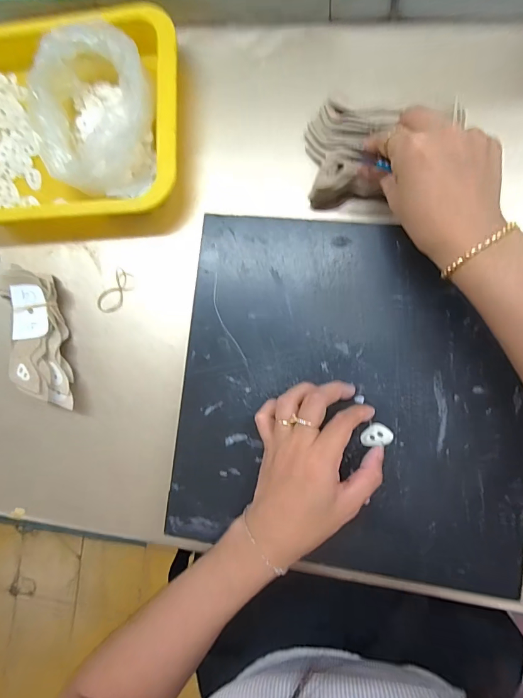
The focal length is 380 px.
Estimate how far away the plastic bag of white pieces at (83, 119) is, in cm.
36.7
